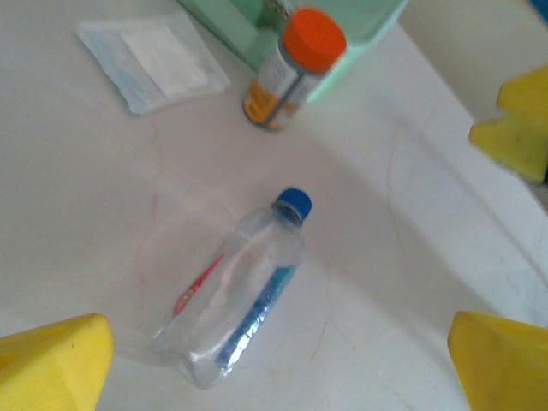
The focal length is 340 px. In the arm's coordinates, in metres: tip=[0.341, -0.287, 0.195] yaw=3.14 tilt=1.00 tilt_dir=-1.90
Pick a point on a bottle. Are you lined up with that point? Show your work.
Bottle: pixel (240, 295)
Spot straight below the gripper: (180, 355)
Gap right in the image ~ 0.036 m
Gap up in the image ~ 0.038 m
Image right, in the arm's axes = (cos(yaw), sin(yaw)) = (cos(3.14), sin(3.14)) = (-1.000, 0.002)
Image up, in the arm's axes = (-sin(yaw), cos(yaw)) = (-0.002, -1.000)
Move = gap right * image right + gap up * image up = 0.036 * (-1.000, 0.002) + 0.038 * (-0.002, -1.000) = (-0.036, -0.038) m
Goal = tip + move = (0.341, -0.287) + (-0.036, -0.038) = (0.305, -0.325) m
Length of the move = sqrt((-0.036)**2 + (-0.038)**2) = 0.052 m
Lined up (within 0.02 m)? 0.052 >= 0.02, so no
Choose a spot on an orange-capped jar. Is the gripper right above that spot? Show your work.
Orange-capped jar: pixel (295, 68)
Spot straight below the gripper: (180, 355)
Gap right in the image ~ 0.057 m
Gap up in the image ~ 0.210 m
Image right, in the arm's axes = (cos(yaw), sin(yaw)) = (cos(3.14), sin(3.14)) = (-1.000, 0.002)
Image up, in the arm's axes = (-sin(yaw), cos(yaw)) = (-0.002, -1.000)
Move = gap right * image right + gap up * image up = 0.057 * (-1.000, 0.002) + 0.210 * (-0.002, -1.000) = (-0.057, -0.210) m
Goal = tip + move = (0.341, -0.287) + (-0.057, -0.210) = (0.284, -0.497) m
Length of the move = sqrt((-0.057)**2 + (-0.210)**2) = 0.218 m
Lined up (within 0.02 m)? 0.218 >= 0.02, so no
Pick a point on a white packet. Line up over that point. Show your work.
White packet: pixel (155, 64)
Spot straight below the gripper: (180, 355)
Gap right in the image ~ -0.048 m
Gap up in the image ~ 0.247 m
Image right, in the arm's axes = (cos(yaw), sin(yaw)) = (cos(3.14), sin(3.14)) = (-1.000, 0.002)
Image up, in the arm's axes = (-sin(yaw), cos(yaw)) = (-0.002, -1.000)
Move = gap right * image right + gap up * image up = -0.048 * (-1.000, 0.002) + 0.247 * (-0.002, -1.000) = (0.048, -0.247) m
Goal = tip + move = (0.341, -0.287) + (0.048, -0.247) = (0.389, -0.534) m
Length of the move = sqrt(0.048**2 + (-0.247)**2) = 0.252 m
Lined up before the move (within 0.02 m)? 0.252 >= 0.02, so no
